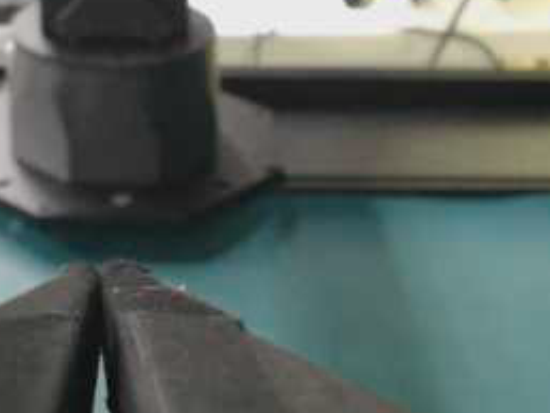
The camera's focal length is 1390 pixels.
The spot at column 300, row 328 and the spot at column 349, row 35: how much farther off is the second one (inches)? 15.9 inches
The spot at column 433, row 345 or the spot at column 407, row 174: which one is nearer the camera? the spot at column 433, row 345
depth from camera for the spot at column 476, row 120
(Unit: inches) 33.3 inches
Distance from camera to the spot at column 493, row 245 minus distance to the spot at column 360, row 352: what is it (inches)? 3.8 inches
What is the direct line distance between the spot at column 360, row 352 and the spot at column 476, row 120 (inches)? 10.6 inches
